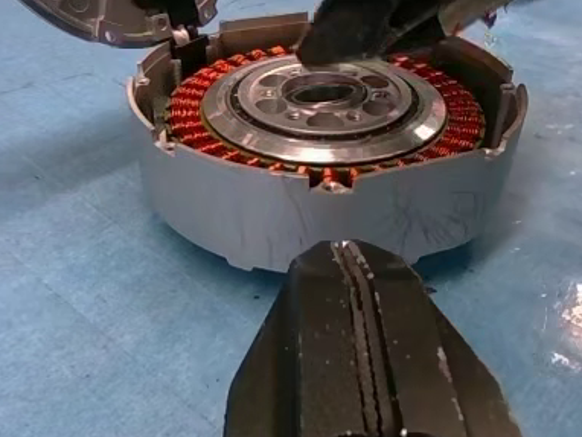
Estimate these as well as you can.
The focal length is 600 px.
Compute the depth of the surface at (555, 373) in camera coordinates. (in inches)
4.7 inches
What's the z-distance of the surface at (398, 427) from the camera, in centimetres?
5.9 centimetres
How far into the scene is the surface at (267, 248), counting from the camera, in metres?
0.124 metres
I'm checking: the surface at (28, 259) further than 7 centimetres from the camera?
yes
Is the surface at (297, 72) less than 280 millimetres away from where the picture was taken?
yes
